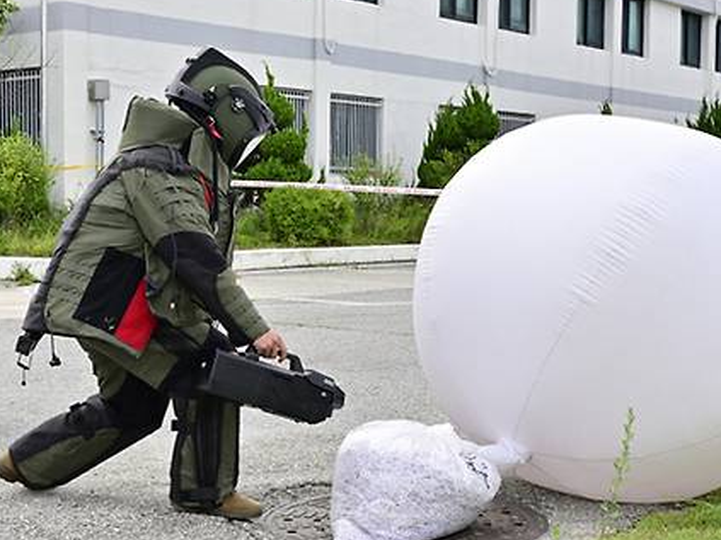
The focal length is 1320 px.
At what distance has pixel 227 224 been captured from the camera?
532 centimetres

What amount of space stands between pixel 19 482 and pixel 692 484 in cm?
279

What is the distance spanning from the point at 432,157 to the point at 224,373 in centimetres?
1948

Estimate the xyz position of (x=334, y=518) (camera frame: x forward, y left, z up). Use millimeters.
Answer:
(4980, 97, -939)

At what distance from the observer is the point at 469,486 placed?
4929mm

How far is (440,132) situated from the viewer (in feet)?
79.0

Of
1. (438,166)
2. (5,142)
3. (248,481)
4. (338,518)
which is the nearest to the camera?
(338,518)

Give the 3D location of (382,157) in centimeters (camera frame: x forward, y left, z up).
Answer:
(2458, -41, 209)

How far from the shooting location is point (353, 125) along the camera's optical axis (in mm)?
24045

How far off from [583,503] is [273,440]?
6.28 feet

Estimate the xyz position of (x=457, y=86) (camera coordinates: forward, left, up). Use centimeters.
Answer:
(2645, -193, 366)

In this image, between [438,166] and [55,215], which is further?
[438,166]

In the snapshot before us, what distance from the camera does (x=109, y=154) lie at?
19.4 meters

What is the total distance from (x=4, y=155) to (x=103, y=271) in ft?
43.1

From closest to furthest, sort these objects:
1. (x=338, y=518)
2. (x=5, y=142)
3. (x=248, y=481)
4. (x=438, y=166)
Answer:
(x=338, y=518), (x=248, y=481), (x=5, y=142), (x=438, y=166)

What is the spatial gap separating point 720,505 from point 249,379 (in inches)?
78.2

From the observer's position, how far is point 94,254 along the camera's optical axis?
506 cm

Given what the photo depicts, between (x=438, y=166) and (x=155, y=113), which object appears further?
(x=438, y=166)

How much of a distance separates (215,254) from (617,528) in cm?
187

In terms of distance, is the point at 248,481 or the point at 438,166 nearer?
the point at 248,481

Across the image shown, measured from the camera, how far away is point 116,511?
530cm

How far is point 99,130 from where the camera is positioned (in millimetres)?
19058

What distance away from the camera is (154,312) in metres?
5.05
